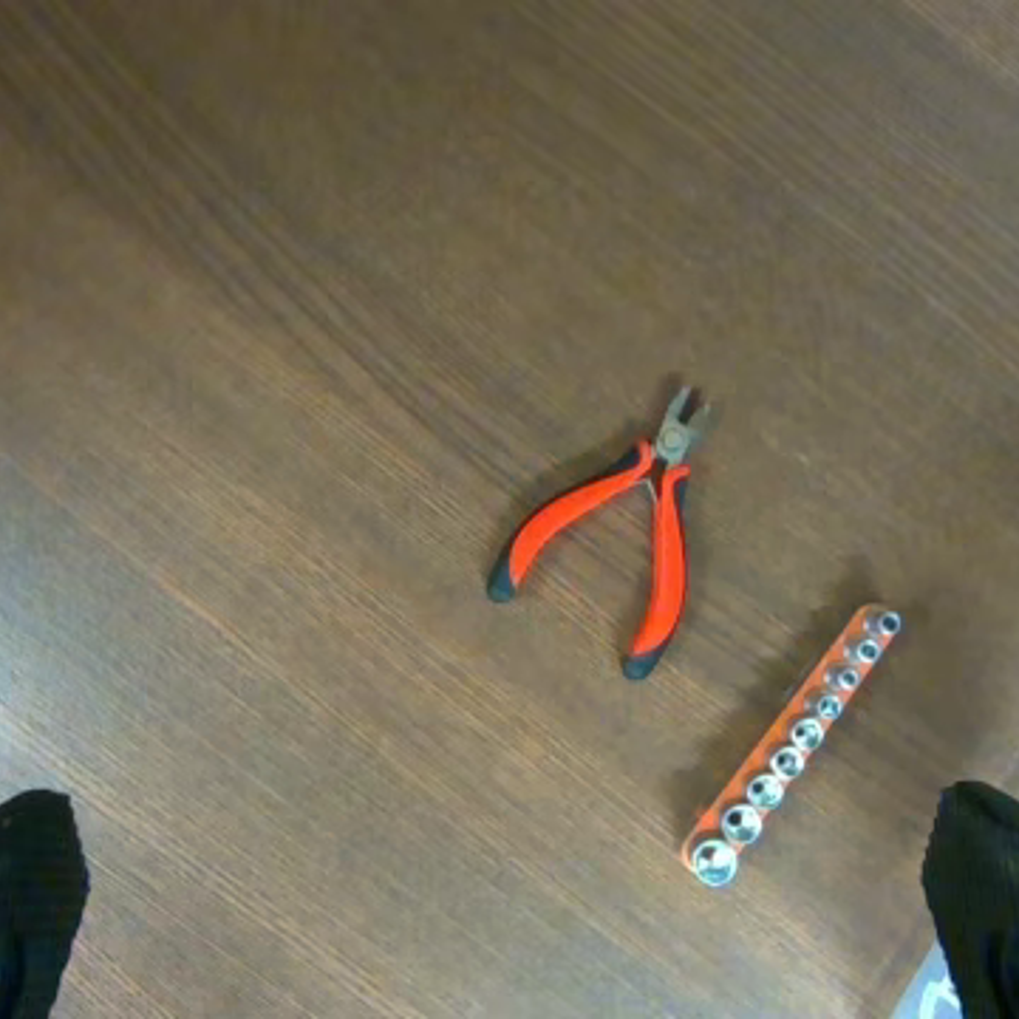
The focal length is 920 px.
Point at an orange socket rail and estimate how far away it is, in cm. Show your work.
Position in the image: (731, 822)
Endpoints: (697, 875), (881, 606)
Size in pixels = √((881 - 697)² + (875 - 606)²) = 326 px
Physical size ≈ 11.9 cm
Distance = focal length × physical size / size in pixels = 920 × 11.9 / 326 = 33.6 cm
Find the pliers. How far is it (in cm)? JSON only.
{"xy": [652, 465], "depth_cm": 35.1}
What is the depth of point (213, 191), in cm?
36.3
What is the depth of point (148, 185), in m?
0.362
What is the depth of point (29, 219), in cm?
35.9
